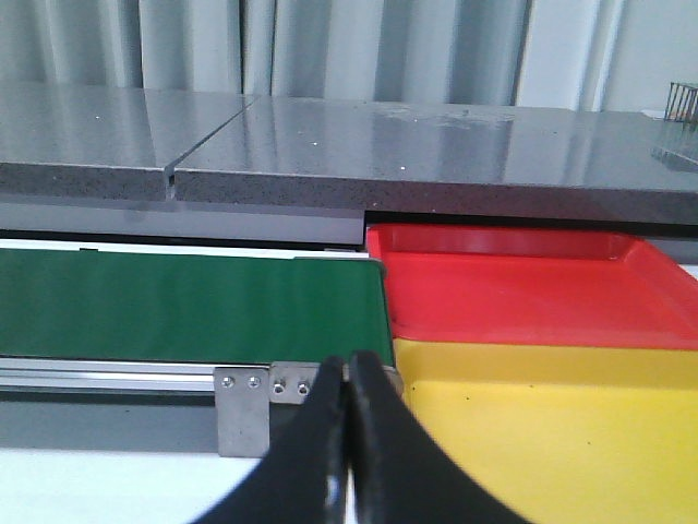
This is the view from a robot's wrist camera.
### At what distance from the camera does the spot at pixel (558,377) appear (meters)? Roughly is fine. Reply in plain English.
0.42 meters or so.

### The spot at pixel (28,78) is how far from the camera (meters)? Roughly is fine. Reply in plain English.
About 1.26 meters.

### What's the distance from my viewpoint to the spot at pixel (26,382) (meters)? Roughly is fine. Reply in plain English.
That's 0.33 meters.

### please estimate depth for the spot at pixel (542,27)
(in meters) Roughly is fine. Reply in plain English.
That's 1.12 meters.

### From the camera, how far is the spot at pixel (370,260) (meters)? Roughly is fine. Reply in plain English.
Around 0.46 meters.

### what is distance between the spot at pixel (558,377) and the spot at pixel (542,27)
(in meters) Roughly is fine. Reply in plain English.
Around 0.92 meters.

